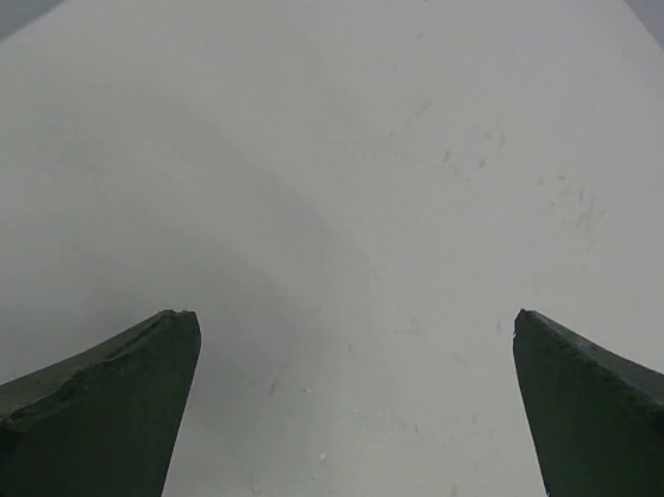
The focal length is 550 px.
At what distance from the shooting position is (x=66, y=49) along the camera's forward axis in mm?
216

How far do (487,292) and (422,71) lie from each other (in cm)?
13.0

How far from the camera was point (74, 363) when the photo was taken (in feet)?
0.34

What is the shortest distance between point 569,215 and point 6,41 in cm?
30.7

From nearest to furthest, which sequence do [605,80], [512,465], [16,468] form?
[16,468], [512,465], [605,80]

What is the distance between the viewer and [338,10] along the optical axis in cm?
29.5

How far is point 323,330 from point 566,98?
262 mm

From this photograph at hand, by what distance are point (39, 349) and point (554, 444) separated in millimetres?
158

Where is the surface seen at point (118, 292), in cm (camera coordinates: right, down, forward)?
(-7.6, 1.6, 19.8)

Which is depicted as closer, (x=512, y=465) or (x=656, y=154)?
(x=512, y=465)

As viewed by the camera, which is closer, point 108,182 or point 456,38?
point 108,182

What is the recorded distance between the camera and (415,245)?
27.2 centimetres

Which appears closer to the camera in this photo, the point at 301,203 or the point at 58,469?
the point at 58,469

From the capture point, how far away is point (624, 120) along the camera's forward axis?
0.41 meters

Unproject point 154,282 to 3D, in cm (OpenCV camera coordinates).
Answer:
(-6.6, 1.3, 20.5)

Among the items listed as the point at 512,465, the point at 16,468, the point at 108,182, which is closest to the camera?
the point at 16,468

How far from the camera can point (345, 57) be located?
0.940ft

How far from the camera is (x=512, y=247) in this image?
306 mm

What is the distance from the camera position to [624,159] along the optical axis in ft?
1.29

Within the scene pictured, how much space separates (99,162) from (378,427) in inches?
6.07

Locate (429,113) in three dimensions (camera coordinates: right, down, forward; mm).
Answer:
(55, -75, 305)

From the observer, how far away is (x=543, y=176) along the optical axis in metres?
0.34

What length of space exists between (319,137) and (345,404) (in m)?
0.12
